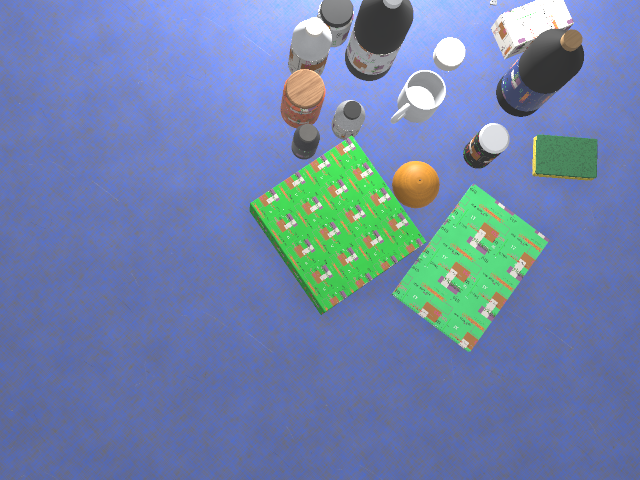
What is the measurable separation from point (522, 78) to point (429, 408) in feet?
1.94

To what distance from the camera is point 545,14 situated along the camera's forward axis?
1.88 metres

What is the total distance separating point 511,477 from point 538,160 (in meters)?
0.56

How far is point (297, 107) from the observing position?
1761 millimetres

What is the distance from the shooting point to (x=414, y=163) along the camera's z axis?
1.83 m

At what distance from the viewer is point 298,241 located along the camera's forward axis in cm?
177.8

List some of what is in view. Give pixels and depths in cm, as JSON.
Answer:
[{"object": "jar", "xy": [337, 19], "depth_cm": 180.1}]

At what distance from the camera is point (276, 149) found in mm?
1884

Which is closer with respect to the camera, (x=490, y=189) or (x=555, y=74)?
(x=555, y=74)

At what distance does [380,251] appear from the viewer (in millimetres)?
1787

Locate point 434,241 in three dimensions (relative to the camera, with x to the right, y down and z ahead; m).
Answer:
(0.203, 0.003, 1.867)

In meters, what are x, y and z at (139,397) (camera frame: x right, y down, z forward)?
(-0.310, 0.271, 1.806)

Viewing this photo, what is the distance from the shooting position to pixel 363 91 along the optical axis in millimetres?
1911

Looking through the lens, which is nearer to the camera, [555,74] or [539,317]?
[555,74]

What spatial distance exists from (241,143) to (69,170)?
1.004ft

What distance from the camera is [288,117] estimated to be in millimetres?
1841

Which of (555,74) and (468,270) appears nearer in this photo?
(555,74)

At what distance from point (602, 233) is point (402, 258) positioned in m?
0.39
